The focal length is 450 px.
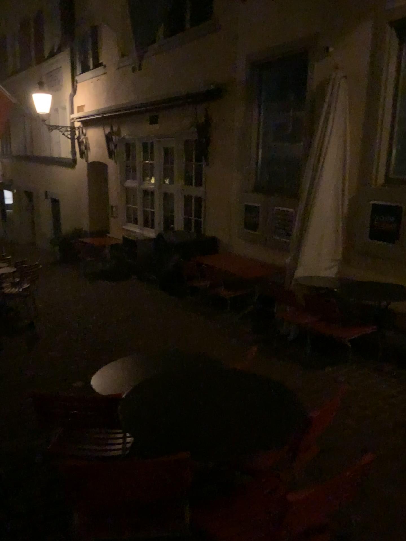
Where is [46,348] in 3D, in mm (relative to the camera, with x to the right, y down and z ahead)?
(-1688, 914, 4902)

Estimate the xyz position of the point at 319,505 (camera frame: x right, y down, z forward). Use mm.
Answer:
(376, 771, 1448)

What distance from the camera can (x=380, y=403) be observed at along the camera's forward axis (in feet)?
11.4

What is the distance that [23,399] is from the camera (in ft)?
11.8

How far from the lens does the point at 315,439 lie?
6.42ft

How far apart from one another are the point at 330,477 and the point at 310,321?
1.78 meters

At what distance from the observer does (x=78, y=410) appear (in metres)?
2.09

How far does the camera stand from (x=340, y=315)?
4633 mm

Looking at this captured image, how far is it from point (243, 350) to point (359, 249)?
5.48 ft

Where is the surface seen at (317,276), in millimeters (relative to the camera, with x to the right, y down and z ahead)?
(1272, 136, 4996)

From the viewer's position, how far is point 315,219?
16.2 ft

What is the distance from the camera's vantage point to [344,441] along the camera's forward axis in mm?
3023

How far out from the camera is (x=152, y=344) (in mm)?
4992

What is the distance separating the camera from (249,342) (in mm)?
4910
